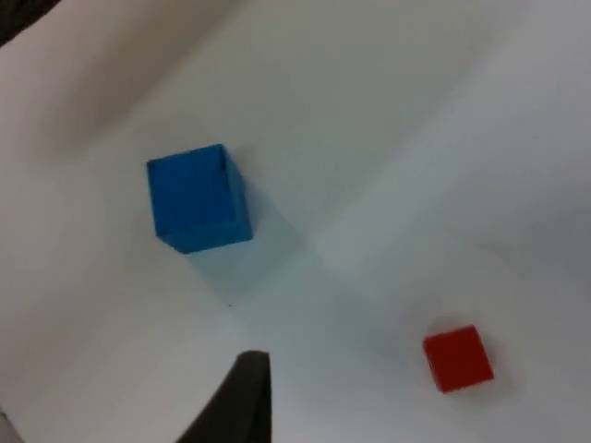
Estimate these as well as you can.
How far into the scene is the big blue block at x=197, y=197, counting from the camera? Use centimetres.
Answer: about 32.1 cm
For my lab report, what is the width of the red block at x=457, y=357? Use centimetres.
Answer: about 3.2 cm
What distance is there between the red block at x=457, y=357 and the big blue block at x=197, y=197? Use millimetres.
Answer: about 170 mm
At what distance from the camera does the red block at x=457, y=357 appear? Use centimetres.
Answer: about 31.0 cm
